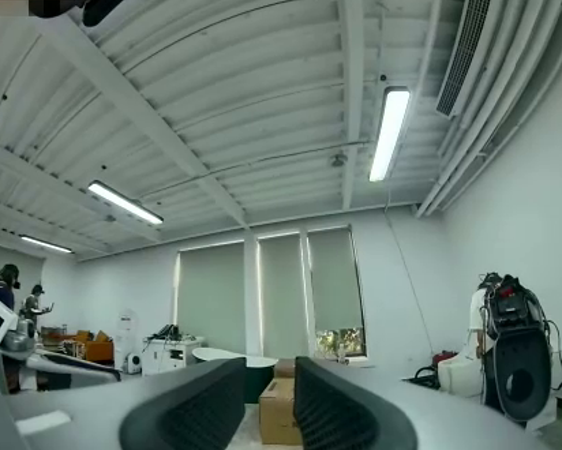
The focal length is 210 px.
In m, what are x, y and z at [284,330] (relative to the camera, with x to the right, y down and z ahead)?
(0.065, 1.712, 3.083)

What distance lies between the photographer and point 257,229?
396.1 cm

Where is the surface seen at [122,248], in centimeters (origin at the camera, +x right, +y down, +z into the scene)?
(-395.1, 48.7, 434.3)

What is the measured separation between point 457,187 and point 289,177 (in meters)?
2.467

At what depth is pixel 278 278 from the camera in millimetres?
3494

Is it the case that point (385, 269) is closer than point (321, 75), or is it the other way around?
point (321, 75)

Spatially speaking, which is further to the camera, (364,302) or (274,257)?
(274,257)

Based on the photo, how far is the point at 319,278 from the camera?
3.306 m

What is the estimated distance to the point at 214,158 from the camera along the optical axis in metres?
2.520

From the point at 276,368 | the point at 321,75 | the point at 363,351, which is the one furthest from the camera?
the point at 363,351

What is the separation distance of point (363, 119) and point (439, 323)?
296.7 cm

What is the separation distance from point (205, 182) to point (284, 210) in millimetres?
1552

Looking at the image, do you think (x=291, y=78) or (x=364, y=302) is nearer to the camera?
(x=291, y=78)

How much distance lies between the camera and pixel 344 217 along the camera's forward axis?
11.863 ft

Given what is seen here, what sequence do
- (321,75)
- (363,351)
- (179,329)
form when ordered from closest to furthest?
1. (321,75)
2. (363,351)
3. (179,329)

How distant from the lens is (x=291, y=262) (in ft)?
11.711

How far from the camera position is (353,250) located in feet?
10.982

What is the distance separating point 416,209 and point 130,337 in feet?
20.405

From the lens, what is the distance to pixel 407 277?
2.881 meters

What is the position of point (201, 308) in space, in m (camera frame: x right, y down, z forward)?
(-1.517, 1.564, 3.534)

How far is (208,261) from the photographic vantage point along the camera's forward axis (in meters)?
3.931

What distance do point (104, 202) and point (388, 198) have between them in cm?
477.5

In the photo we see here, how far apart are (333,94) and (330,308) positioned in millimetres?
2854
